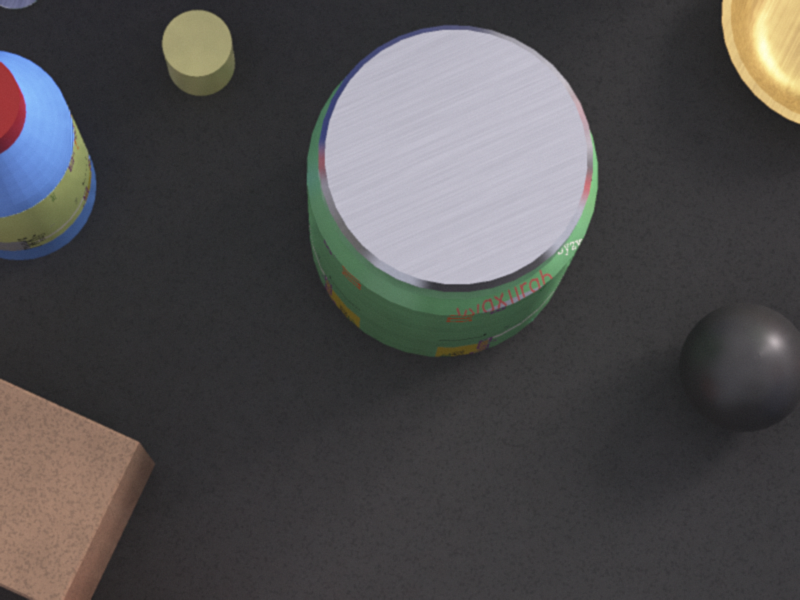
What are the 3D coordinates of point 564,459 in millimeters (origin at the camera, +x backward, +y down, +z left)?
(-708, 54, -56)

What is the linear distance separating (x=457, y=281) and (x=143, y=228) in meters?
0.15

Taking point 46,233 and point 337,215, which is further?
point 46,233

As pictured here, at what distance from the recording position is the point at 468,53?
2.061ft

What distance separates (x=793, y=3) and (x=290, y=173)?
187 millimetres

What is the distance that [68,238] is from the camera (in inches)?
28.08

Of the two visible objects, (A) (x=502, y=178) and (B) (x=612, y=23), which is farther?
(B) (x=612, y=23)

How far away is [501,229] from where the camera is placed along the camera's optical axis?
618 mm

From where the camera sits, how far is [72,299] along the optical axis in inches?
28.09

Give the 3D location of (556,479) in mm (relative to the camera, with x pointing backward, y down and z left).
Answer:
(-707, 61, -53)

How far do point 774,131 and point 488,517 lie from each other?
16.9cm

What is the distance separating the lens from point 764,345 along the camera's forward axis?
67.5 cm

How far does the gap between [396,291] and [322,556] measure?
0.11m

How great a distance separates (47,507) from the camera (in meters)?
0.64

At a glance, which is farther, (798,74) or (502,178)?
(798,74)

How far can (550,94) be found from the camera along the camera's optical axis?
62.7cm

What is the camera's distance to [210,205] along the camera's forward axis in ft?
2.37
